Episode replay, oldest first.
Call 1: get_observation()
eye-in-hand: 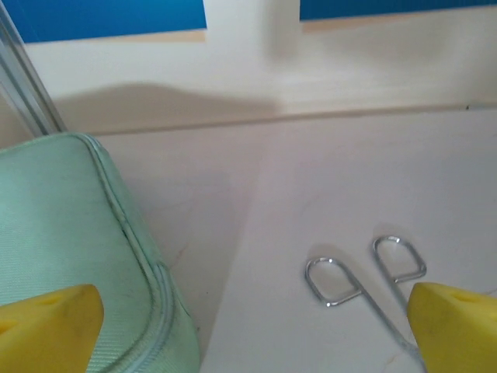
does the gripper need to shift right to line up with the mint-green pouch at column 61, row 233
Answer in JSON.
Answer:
{"value": false}
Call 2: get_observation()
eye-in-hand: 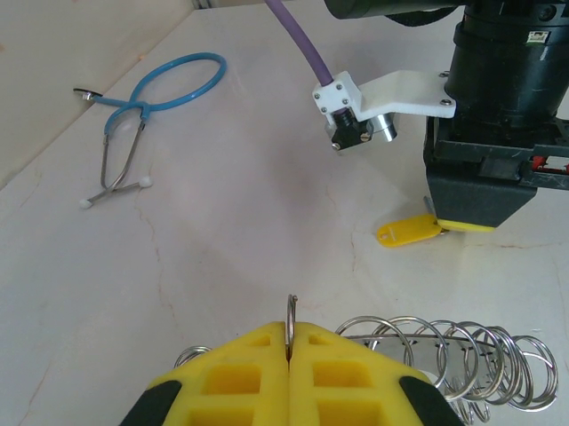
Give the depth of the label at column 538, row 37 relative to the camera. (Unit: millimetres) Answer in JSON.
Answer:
{"value_mm": 143}
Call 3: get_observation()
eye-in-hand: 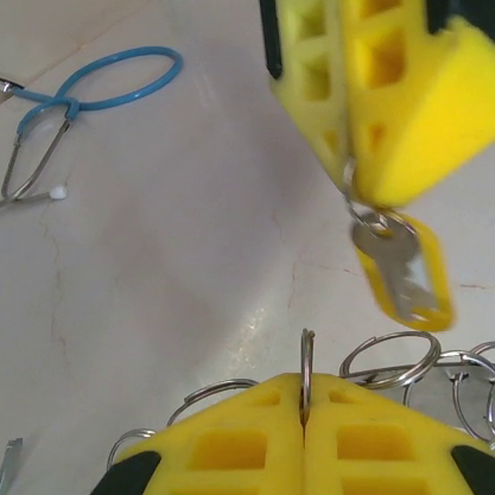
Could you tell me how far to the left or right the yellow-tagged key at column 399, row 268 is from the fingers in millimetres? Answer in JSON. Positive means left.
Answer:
{"left_mm": -20}
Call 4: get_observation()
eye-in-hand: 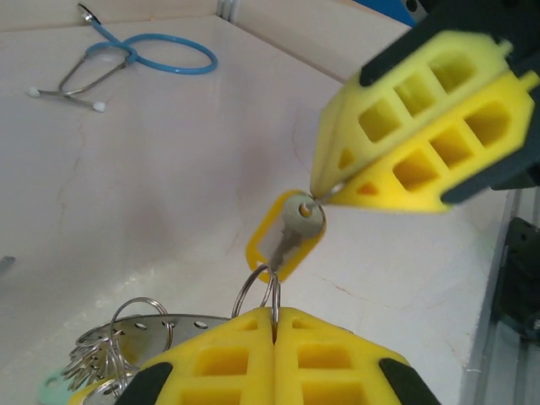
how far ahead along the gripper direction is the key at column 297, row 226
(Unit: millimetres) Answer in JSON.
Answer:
{"value_mm": 26}
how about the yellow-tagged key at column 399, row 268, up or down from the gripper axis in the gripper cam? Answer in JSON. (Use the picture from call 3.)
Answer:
{"value": "up"}
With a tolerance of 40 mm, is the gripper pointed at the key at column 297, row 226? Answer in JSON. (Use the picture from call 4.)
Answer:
{"value": true}
